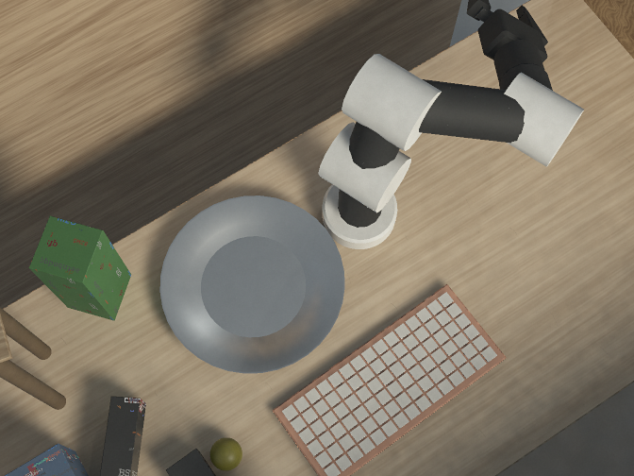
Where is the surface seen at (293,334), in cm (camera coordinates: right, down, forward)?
(-3.2, 13.4, 129.8)

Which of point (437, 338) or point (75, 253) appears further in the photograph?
point (437, 338)

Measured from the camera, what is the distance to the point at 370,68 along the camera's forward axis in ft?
3.558

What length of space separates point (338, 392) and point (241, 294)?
0.195m

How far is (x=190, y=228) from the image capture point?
133.4 cm

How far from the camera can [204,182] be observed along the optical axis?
1925 millimetres

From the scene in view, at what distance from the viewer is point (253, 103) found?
1.749 metres

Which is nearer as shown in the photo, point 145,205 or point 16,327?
point 16,327

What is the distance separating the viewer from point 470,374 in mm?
1273

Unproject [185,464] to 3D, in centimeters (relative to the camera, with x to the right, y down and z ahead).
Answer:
(-17.1, 29.3, 121.4)

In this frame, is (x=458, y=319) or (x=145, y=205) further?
(x=145, y=205)

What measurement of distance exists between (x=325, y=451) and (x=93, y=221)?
76.3cm

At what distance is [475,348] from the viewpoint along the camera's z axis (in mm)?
1284

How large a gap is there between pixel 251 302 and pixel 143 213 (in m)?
0.636

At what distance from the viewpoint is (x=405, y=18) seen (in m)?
1.817

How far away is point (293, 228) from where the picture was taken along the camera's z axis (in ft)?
4.411

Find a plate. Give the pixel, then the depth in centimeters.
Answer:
(252, 284), 132.7 centimeters

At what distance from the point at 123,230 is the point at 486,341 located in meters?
0.883

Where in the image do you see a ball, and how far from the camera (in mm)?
[225, 453], 1212 mm

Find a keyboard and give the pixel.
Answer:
(389, 385)
